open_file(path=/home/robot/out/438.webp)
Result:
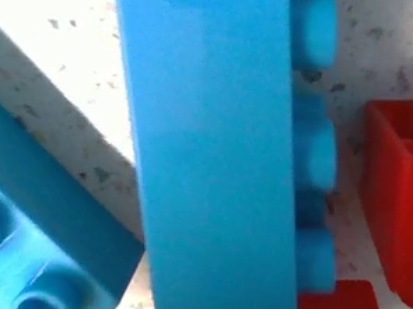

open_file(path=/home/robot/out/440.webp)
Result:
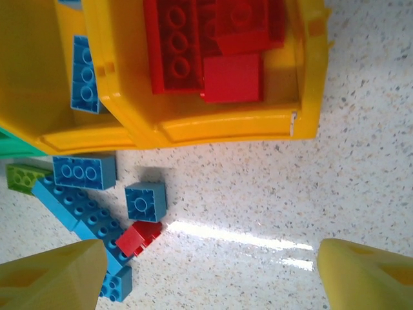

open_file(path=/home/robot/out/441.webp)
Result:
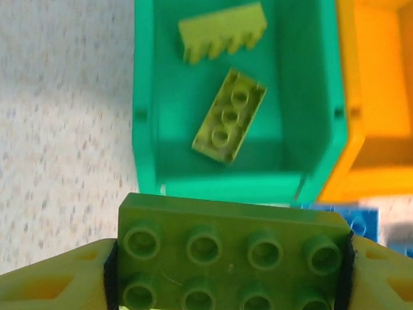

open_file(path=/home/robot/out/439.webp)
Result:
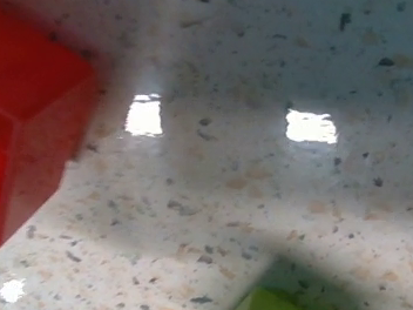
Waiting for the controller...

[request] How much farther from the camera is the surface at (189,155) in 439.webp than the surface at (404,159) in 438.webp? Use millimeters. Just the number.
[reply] 25
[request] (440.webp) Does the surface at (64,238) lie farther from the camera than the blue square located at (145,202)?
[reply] yep
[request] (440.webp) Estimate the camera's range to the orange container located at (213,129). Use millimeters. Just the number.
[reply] 177
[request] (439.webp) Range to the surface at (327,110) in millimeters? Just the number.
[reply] 76
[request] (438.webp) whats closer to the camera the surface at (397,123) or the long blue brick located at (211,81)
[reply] long blue brick located at (211,81)
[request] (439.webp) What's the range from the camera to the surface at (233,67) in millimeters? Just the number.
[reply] 78
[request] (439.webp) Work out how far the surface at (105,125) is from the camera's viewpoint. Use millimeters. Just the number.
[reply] 94
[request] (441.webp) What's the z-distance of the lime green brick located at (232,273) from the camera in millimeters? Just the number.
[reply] 86
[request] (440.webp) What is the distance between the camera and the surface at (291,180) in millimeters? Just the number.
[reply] 206
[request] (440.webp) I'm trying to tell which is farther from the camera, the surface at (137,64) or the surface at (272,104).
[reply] surface at (272,104)
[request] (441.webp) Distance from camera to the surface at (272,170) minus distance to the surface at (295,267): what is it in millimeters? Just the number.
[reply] 162
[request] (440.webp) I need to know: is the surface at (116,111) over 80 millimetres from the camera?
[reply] yep
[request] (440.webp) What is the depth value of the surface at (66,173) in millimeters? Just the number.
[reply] 258
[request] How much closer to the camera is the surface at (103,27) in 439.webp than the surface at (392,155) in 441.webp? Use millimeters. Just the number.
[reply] 180
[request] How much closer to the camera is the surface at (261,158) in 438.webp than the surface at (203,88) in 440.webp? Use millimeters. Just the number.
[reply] 113
